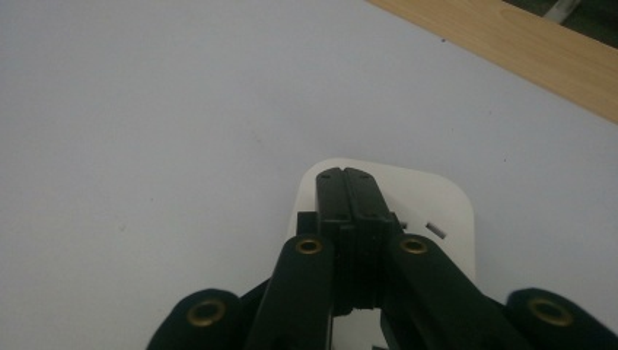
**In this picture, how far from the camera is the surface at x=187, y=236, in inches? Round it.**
6 inches

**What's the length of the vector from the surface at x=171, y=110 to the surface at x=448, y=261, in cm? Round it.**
17 centimetres

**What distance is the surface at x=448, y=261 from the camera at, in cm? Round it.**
6 centimetres

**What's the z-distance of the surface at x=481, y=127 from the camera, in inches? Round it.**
7 inches

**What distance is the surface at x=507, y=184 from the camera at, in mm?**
162 millimetres

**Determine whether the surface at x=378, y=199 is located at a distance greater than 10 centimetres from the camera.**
no

